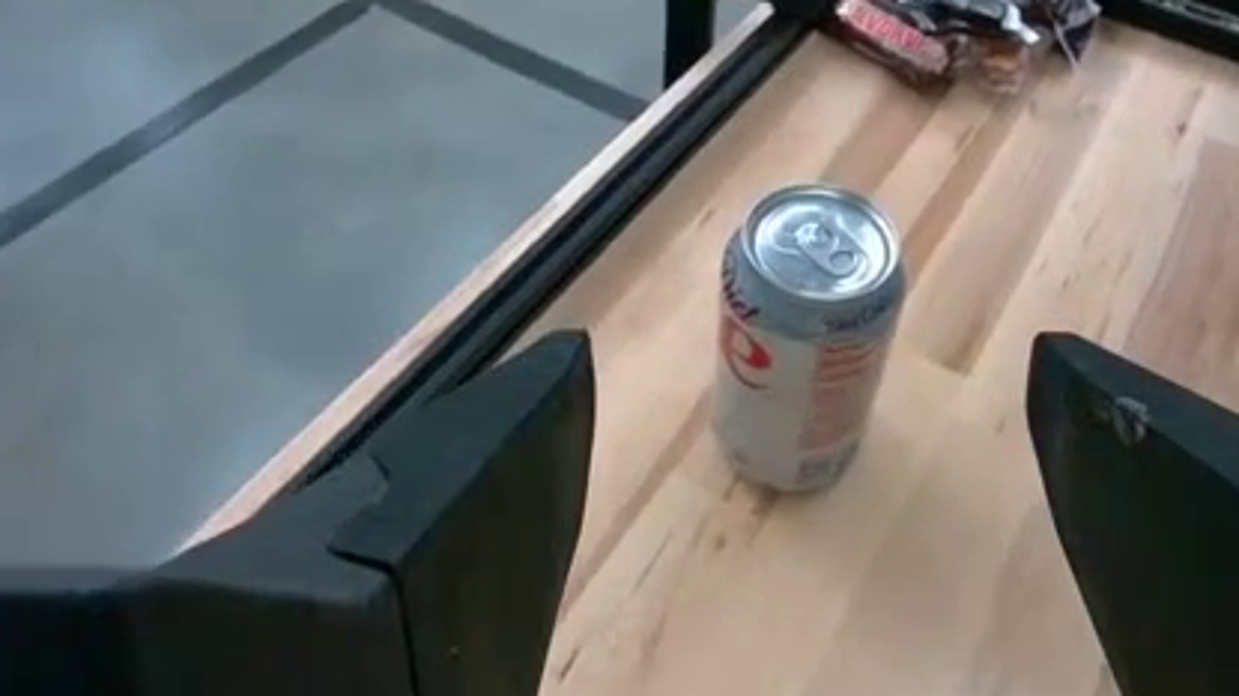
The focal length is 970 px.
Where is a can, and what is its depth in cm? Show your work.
Position in the image: (810, 261)
Edge pixels: (719, 331), (889, 343)
Size in pixels = √((889 - 719)² + (343 - 331)²) = 170 px
True size ≈ 6.0 cm
Distance = focal length · true size / size in pixels = 970 · 6.0 / 170 = 34.2 cm
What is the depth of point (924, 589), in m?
0.38
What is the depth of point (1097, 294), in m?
0.49
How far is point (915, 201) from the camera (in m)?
0.53
